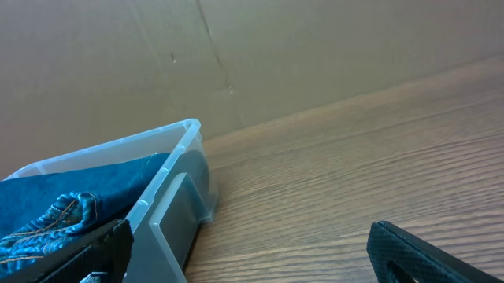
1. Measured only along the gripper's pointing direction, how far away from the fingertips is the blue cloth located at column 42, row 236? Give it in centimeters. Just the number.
10.1
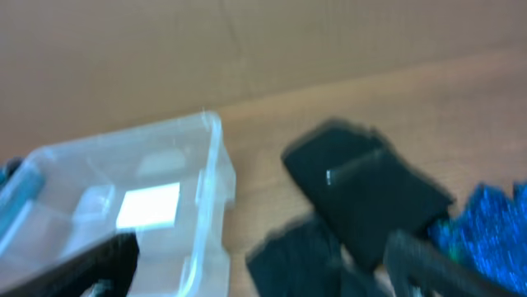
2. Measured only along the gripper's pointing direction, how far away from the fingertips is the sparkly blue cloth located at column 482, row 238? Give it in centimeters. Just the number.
15.9
